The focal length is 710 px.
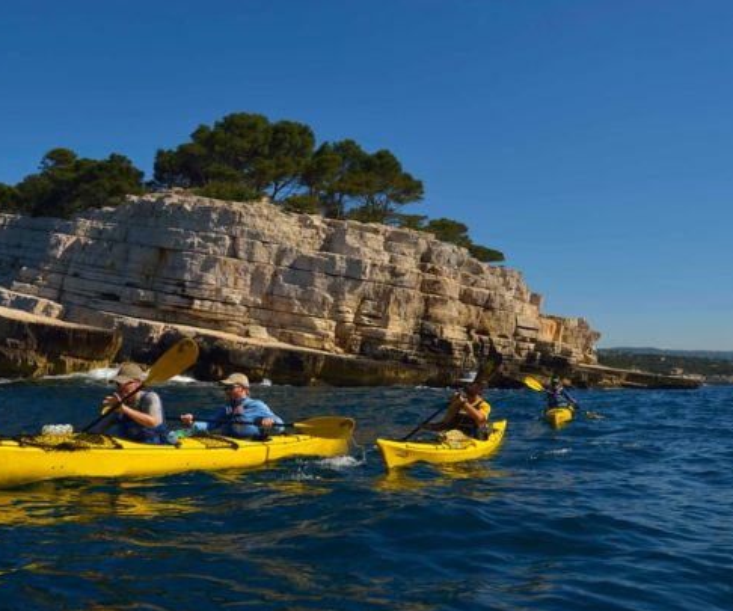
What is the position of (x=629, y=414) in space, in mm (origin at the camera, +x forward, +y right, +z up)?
(21440, 7823, -3236)

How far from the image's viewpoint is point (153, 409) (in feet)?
28.8

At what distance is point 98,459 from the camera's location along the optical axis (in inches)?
319

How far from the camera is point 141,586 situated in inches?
190

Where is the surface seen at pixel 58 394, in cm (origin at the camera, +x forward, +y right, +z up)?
(1954, -863, -249)

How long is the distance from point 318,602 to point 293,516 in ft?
7.59

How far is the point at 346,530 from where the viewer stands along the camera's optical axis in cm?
649

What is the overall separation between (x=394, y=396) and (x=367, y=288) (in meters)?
9.51

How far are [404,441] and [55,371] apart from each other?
755 inches

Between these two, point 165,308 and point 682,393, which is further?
point 682,393

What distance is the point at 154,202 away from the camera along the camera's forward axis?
34554mm

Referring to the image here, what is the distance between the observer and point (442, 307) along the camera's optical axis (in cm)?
3498

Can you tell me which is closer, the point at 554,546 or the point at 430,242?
the point at 554,546

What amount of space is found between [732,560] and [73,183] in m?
43.1

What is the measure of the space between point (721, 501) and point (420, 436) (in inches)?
242

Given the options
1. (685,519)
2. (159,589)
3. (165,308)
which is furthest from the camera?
(165,308)

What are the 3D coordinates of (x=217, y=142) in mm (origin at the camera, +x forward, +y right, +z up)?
(46554, -9770, 10698)

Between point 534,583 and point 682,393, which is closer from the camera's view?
point 534,583

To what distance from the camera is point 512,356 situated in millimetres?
36556

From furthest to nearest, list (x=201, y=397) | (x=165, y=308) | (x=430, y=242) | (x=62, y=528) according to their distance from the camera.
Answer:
(x=430, y=242), (x=165, y=308), (x=201, y=397), (x=62, y=528)

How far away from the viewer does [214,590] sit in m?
4.82

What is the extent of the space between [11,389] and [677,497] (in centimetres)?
1881

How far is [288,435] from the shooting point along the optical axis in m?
10.9
